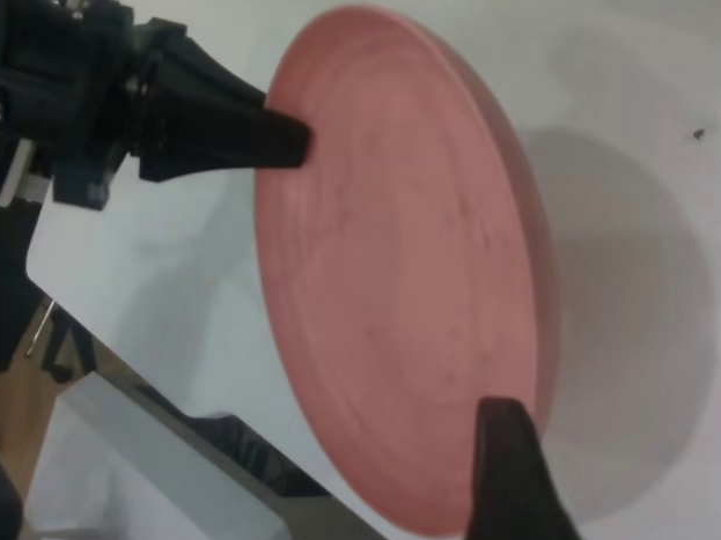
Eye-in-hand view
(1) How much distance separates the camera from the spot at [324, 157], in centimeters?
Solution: 35
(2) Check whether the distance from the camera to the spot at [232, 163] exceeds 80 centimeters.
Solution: no
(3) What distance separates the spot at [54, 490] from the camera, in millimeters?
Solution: 1609
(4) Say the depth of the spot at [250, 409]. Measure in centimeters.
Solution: 48
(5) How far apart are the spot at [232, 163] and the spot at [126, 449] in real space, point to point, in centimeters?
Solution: 123
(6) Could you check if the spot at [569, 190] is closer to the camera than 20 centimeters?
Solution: no
